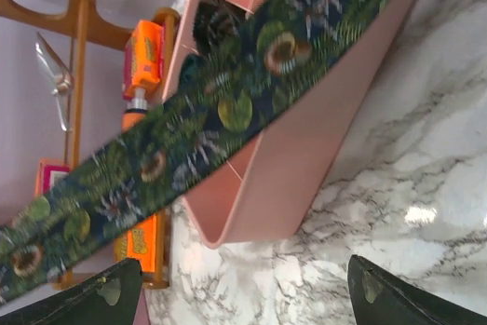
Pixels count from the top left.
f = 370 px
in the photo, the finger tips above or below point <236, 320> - above
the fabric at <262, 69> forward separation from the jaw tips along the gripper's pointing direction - 8.8 cm
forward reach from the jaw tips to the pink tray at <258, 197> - 11.6 cm
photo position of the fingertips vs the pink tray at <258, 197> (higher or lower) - lower
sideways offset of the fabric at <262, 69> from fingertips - 0.9 cm right
